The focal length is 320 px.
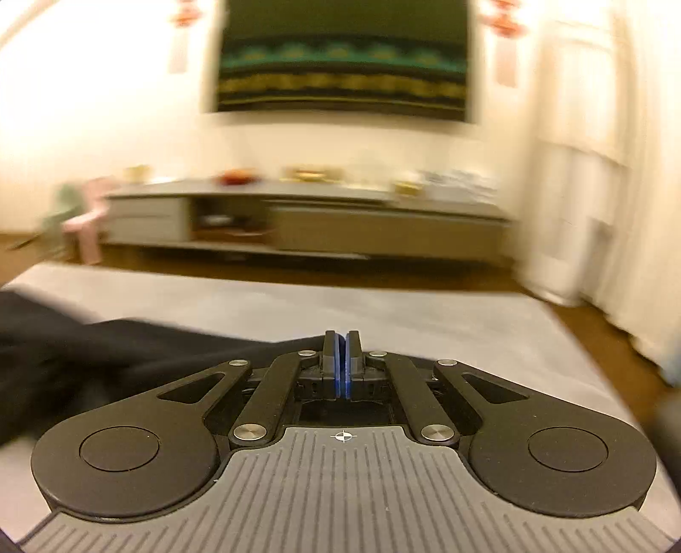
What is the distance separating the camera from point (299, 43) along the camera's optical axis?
4.370 ft

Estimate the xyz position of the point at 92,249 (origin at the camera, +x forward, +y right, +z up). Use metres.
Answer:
(1.635, -1.712, 0.144)

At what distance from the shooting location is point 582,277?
149.0 cm

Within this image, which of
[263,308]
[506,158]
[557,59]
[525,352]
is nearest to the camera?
[525,352]

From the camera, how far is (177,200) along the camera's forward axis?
1.475 m

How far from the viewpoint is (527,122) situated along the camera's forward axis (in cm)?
154.8

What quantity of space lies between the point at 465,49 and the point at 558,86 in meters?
0.528

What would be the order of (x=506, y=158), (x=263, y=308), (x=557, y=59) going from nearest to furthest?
(x=263, y=308)
(x=557, y=59)
(x=506, y=158)

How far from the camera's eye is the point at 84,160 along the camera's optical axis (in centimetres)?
170.7

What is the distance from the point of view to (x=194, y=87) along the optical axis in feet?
5.037

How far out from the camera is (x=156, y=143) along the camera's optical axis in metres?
1.681

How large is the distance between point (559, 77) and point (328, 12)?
1243 mm

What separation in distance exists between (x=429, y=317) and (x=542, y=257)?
4.539 ft

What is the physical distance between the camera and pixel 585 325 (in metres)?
1.325

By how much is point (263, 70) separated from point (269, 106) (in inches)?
8.28

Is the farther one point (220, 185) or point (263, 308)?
point (220, 185)

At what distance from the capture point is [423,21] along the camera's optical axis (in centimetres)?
124.8

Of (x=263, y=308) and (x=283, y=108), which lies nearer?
(x=263, y=308)

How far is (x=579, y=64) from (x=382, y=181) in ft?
4.252

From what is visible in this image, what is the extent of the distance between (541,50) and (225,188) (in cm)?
203.0

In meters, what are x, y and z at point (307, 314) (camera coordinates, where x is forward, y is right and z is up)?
(0.510, -0.065, -0.071)

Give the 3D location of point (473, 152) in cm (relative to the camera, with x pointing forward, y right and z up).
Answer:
(165.4, 72.7, 68.4)

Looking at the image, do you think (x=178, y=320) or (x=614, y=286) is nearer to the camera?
(x=178, y=320)
